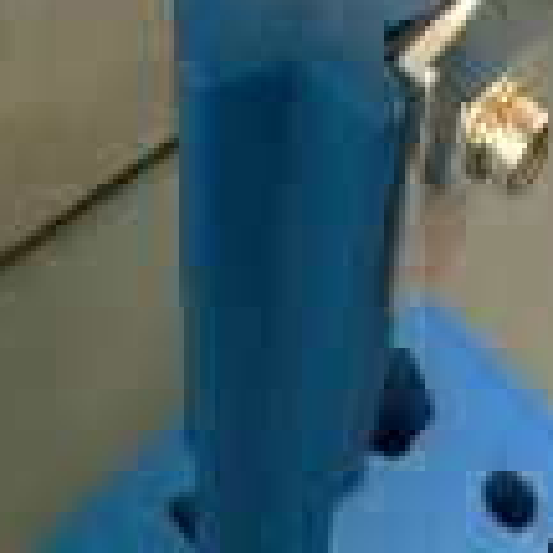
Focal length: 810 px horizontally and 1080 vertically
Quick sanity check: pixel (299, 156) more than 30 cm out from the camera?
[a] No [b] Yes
a

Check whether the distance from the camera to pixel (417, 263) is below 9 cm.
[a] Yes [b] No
b

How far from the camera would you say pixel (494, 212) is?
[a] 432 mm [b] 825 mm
a

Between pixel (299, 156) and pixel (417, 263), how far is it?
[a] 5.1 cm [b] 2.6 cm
b

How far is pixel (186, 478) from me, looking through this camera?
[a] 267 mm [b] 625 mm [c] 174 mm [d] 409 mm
a

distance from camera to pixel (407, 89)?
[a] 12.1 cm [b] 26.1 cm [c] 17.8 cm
a

